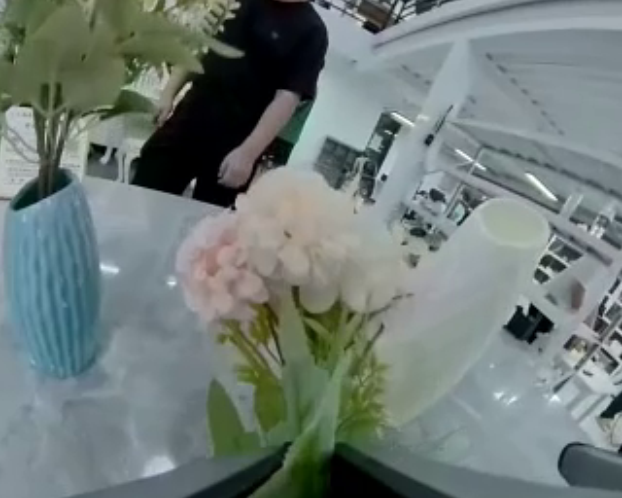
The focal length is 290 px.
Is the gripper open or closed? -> Closed around the flower stems.
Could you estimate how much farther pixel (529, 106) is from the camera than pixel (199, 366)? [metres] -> 3.04
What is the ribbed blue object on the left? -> A vase.
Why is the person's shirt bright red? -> It isn't; the shirt is black.
